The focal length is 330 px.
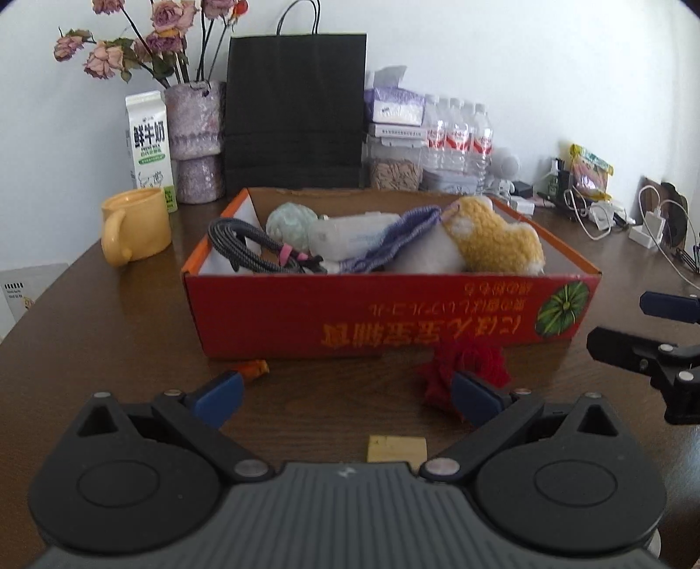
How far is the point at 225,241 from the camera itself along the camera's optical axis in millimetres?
222

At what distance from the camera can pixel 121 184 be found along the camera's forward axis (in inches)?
24.17

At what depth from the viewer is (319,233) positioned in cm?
33.3

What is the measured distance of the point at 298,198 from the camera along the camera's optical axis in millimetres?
389

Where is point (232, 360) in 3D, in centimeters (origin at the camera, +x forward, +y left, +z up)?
(22.6, 8.4, -5.0)

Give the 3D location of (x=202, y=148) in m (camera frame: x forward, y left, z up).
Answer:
(0.517, 0.267, 0.263)

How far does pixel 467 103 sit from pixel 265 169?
1.558ft

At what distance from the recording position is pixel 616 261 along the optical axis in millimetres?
449

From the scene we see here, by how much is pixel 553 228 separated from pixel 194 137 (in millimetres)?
722

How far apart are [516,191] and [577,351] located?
23.30 inches

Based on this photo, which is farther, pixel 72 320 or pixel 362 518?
pixel 72 320

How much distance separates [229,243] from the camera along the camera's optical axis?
0.222 metres

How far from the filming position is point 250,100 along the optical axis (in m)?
0.497

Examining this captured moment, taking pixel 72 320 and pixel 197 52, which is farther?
pixel 197 52

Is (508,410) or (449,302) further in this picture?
(449,302)

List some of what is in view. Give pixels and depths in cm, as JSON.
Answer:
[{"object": "brown table", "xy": [110, 342], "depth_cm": 22.9}]

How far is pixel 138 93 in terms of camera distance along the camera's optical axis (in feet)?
1.684

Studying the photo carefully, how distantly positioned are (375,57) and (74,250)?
0.910m
